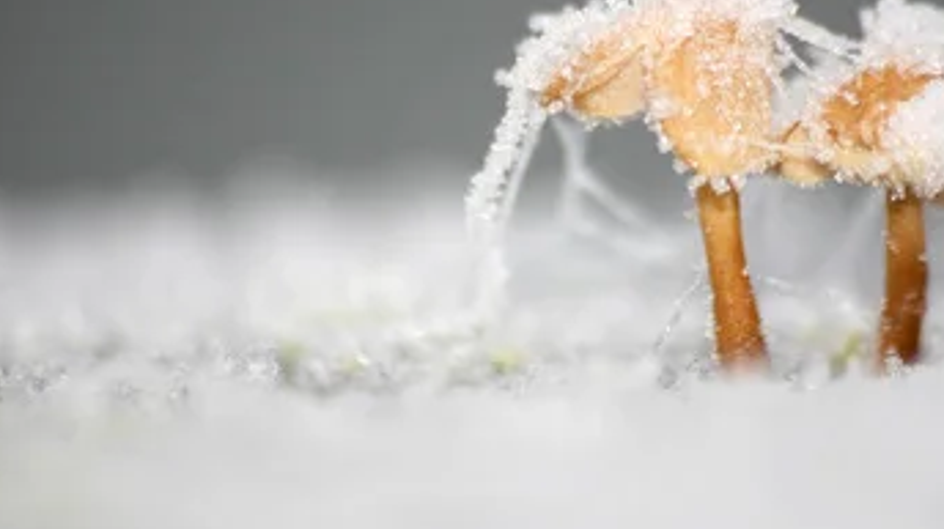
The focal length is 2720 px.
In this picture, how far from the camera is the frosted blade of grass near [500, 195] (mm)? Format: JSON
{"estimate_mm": 272}
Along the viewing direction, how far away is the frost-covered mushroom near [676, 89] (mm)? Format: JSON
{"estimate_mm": 257}
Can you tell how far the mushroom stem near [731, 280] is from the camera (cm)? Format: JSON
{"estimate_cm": 26.0}
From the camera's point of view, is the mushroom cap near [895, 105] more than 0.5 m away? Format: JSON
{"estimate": false}
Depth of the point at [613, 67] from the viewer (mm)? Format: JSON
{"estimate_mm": 259}
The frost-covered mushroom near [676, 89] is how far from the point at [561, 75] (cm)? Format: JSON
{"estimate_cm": 1.1}
